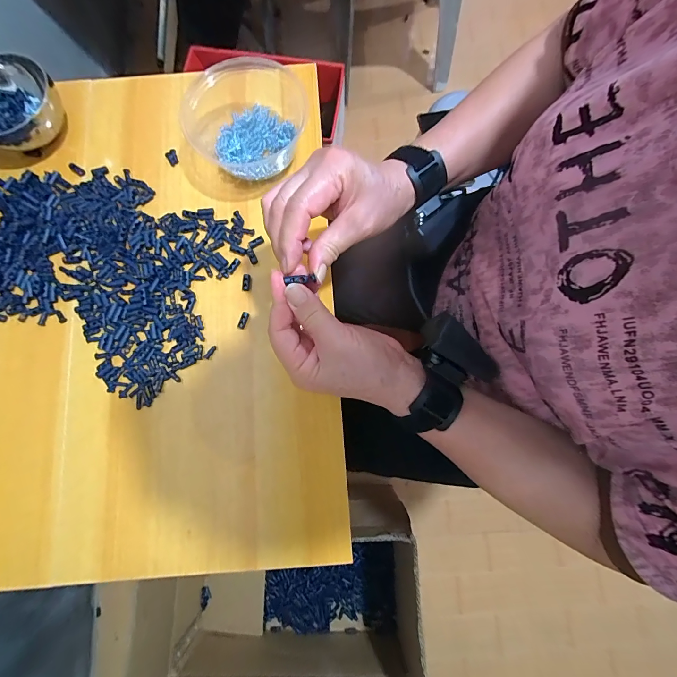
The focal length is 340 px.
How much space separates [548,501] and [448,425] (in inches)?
3.96

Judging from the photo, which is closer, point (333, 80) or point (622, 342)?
point (622, 342)

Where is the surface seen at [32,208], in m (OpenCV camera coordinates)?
(-0.362, -0.153, 0.397)

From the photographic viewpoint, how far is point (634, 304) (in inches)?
7.47

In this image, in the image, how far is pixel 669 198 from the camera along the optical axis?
181 mm

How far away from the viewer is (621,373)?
19.6 cm

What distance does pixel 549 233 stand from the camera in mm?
242

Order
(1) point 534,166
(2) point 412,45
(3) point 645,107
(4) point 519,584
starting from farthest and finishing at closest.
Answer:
1. (2) point 412,45
2. (4) point 519,584
3. (1) point 534,166
4. (3) point 645,107

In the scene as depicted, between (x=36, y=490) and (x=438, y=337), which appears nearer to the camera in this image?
(x=438, y=337)

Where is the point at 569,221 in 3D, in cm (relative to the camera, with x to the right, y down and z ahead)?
(15.6, -7.9, 22.7)

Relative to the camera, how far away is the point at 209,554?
0.33 metres

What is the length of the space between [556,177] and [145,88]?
1.651 feet

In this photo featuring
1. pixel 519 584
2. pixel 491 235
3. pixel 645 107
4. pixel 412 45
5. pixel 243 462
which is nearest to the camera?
pixel 645 107

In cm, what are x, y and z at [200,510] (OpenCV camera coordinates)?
(-13.9, 17.4, 34.0)

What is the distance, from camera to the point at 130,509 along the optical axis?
0.33m

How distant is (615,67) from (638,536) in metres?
0.31

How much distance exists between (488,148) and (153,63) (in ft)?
4.60

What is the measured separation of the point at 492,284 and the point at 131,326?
1.251 feet

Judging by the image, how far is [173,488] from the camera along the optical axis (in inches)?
13.47

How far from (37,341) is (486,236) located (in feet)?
1.62

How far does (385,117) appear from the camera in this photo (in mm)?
1008

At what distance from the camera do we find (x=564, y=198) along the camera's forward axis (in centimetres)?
22.7

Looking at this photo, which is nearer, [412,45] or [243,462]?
[243,462]
